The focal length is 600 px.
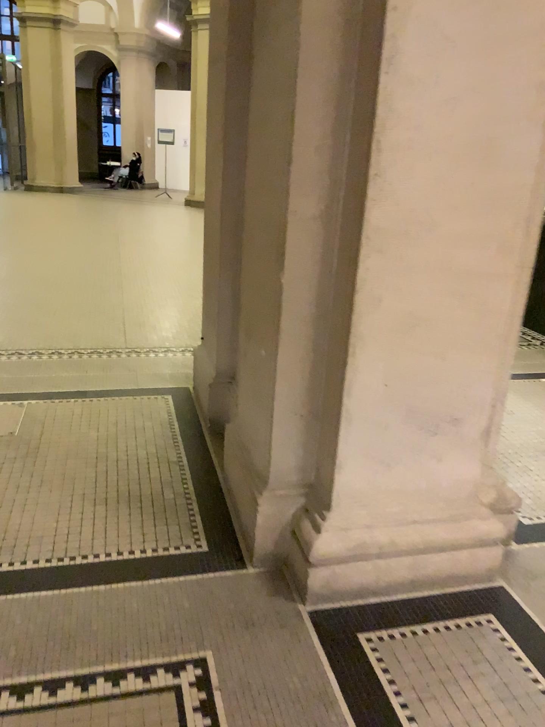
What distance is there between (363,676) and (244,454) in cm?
90

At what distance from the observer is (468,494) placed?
2.06 metres

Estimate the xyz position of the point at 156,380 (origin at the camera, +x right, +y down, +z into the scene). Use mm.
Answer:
(-706, 153, 3699)

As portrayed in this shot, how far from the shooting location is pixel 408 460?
1972mm

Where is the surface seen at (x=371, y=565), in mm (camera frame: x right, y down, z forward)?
(328, 684, 1972)

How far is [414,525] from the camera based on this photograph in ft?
6.56

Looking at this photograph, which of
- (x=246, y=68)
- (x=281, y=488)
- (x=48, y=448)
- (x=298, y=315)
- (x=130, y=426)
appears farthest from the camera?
(x=130, y=426)

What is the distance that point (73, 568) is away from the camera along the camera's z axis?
2.04 meters

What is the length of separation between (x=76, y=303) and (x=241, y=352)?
2.99 m

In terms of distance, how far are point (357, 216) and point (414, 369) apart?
507mm

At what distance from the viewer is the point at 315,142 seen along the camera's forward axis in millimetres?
1736

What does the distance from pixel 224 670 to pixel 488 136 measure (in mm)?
1651

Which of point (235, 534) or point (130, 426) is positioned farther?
point (130, 426)

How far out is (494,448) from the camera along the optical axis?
3.03 metres

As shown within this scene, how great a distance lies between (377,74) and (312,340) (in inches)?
31.2

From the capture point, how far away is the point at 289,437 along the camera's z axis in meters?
2.03

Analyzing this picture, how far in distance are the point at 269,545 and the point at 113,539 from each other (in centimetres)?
57

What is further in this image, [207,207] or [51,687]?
[207,207]

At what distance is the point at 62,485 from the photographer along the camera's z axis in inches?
99.3

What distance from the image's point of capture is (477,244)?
1773 mm

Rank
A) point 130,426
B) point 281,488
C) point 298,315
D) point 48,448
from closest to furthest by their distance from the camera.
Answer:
point 298,315 < point 281,488 < point 48,448 < point 130,426

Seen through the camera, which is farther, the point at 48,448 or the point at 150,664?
the point at 48,448

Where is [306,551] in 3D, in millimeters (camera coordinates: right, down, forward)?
(115, 639, 1975)
